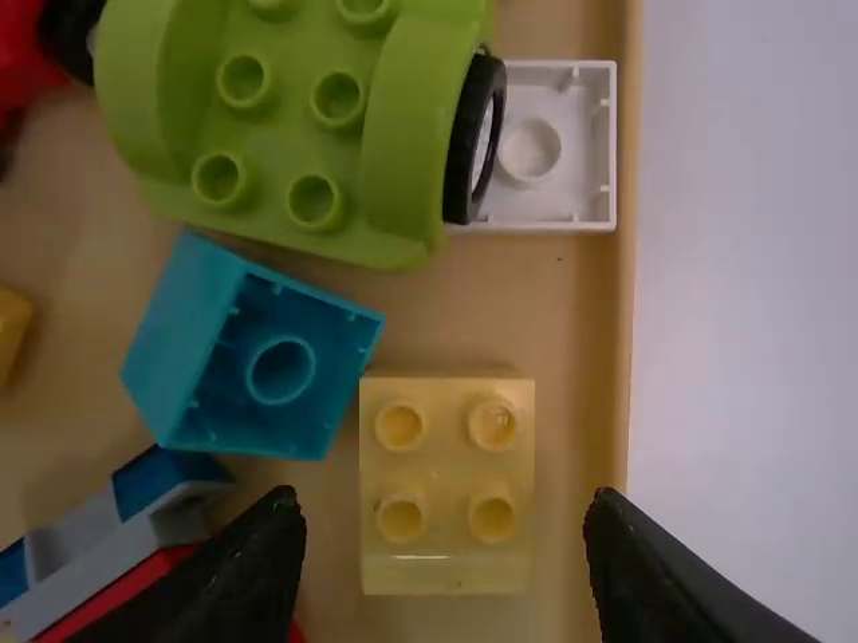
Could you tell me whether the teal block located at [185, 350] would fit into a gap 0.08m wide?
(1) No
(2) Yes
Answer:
2
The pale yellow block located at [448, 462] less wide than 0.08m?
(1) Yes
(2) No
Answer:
1
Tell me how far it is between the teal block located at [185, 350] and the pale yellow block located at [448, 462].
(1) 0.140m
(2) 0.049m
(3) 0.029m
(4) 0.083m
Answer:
2
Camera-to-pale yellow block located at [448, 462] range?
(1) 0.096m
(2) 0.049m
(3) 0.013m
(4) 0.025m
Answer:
1
